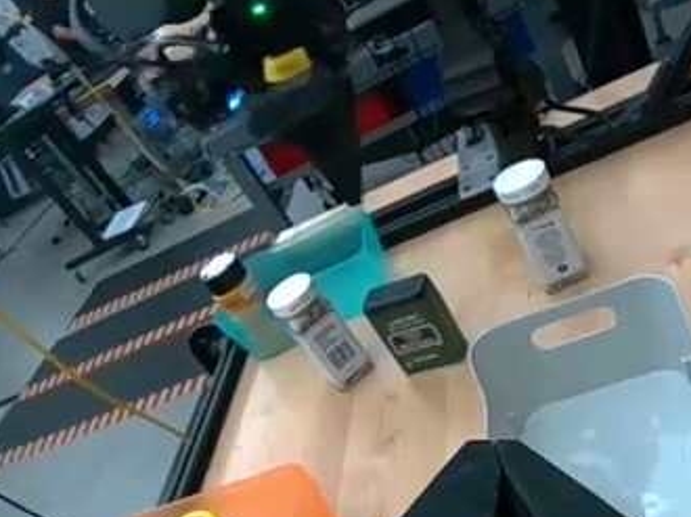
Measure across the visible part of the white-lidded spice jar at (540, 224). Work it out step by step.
True size ~ 11.5 cm
Endpoints: (513, 164), (568, 286)
Apparent size = sqrt((568 - 513)**2 + (286 - 164)**2) = 134 px
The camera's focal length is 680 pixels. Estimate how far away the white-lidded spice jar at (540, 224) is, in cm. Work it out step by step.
Depth = focal length * true size / apparent size = 680 * 11.5 / 134 = 58.4 cm
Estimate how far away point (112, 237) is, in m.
4.19
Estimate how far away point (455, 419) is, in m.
0.54
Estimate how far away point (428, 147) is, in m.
2.94
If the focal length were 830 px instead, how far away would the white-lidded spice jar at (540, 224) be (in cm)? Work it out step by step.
Depth = focal length * true size / apparent size = 830 * 11.5 / 134 = 71.2 cm
